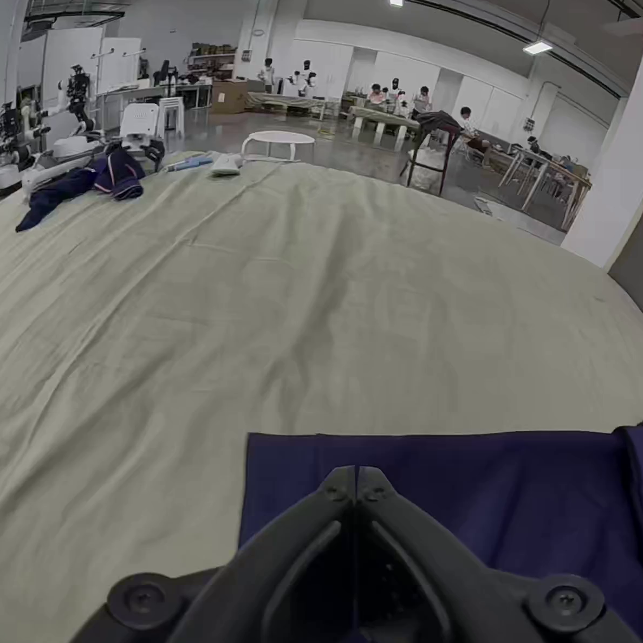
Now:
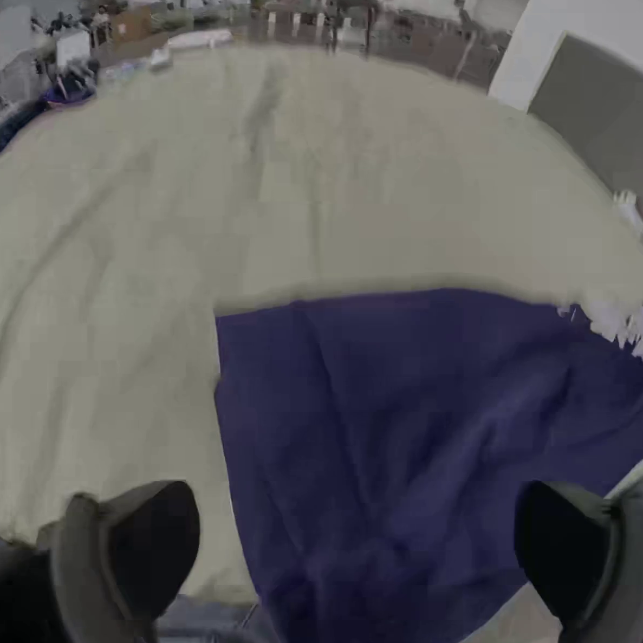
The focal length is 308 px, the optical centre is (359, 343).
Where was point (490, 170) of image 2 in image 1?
[587, 409]
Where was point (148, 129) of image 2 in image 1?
[160, 275]
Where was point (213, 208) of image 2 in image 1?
[206, 512]
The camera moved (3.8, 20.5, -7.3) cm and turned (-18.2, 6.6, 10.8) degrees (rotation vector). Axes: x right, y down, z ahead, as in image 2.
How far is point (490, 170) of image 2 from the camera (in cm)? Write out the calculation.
In image 1: (587, 409)
Lens distortion: too large to triangulate
Estimated depth ≈ 41.8 cm
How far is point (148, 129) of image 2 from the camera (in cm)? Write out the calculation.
In image 1: (160, 275)
Lens distortion: too large to triangulate
Estimated depth ≈ 31.5 cm
